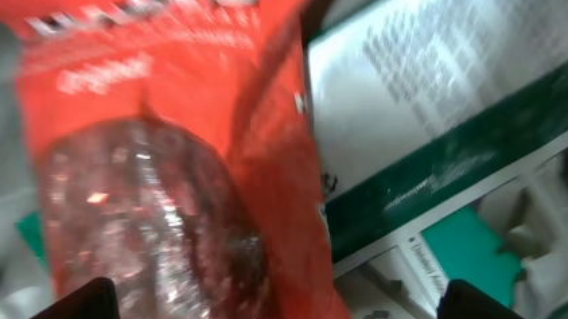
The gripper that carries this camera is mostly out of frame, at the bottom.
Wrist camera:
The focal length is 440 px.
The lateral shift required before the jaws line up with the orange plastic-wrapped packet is 39 mm to the left.
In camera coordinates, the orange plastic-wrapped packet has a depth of 138 mm.
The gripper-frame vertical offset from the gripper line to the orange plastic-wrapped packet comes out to 48 mm up.
